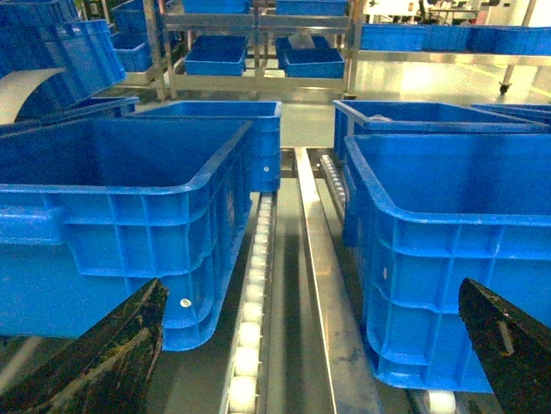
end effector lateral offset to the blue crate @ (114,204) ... left: 136 mm
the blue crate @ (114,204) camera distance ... 262 mm
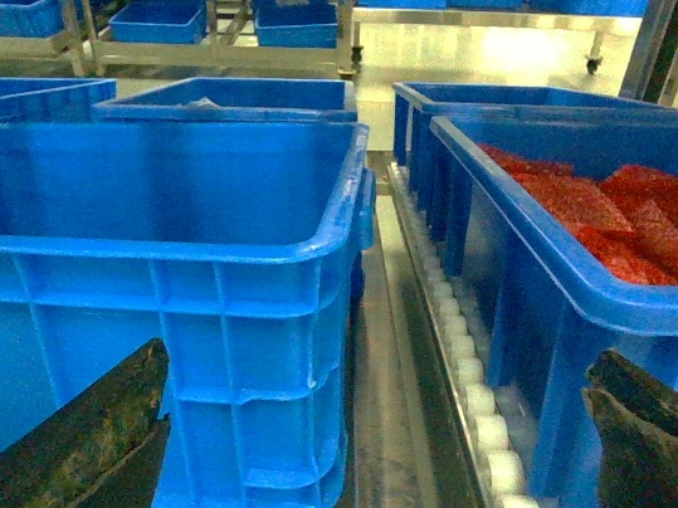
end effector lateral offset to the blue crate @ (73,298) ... left: 120 mm
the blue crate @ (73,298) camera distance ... 221 mm
